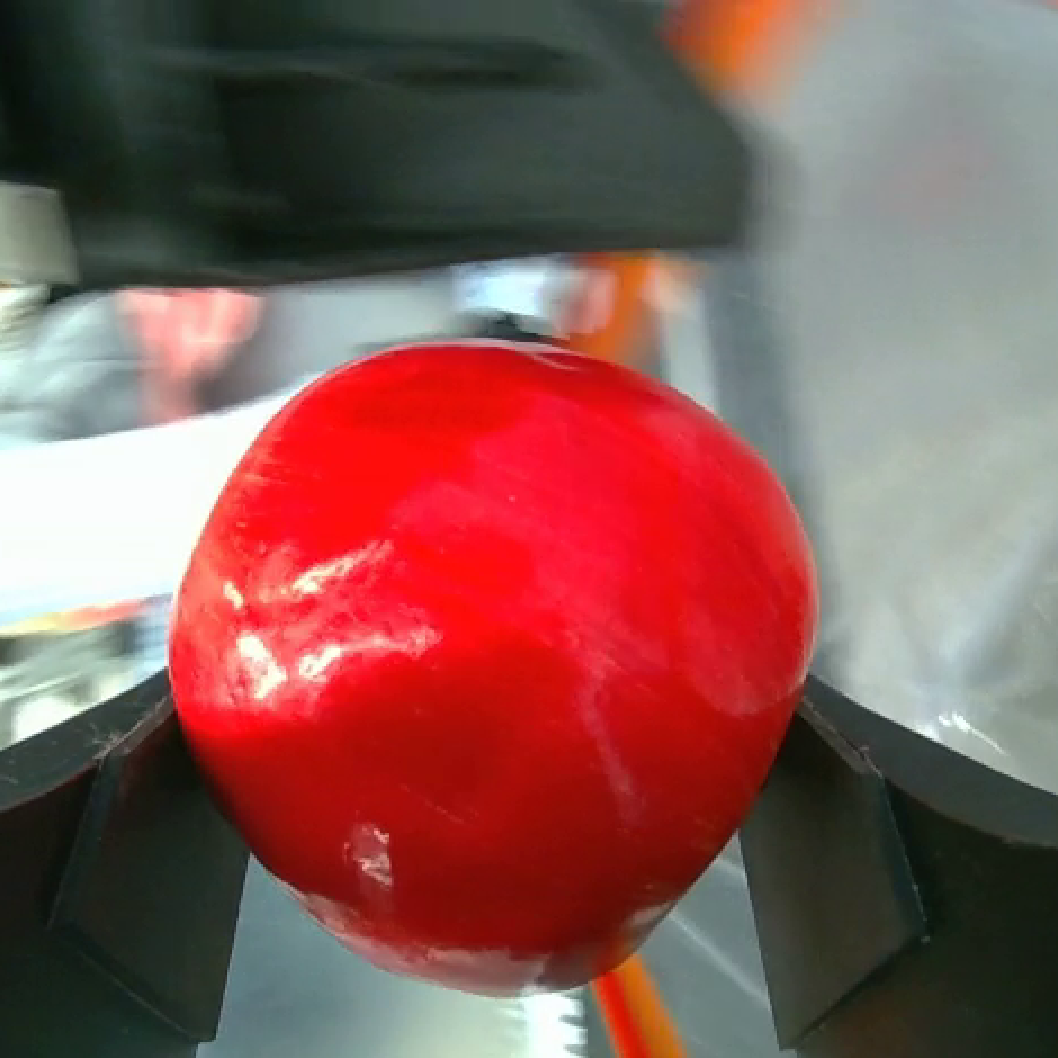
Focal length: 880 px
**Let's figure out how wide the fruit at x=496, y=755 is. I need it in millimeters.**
65 millimeters

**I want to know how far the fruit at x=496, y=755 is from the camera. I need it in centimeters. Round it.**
8 centimeters

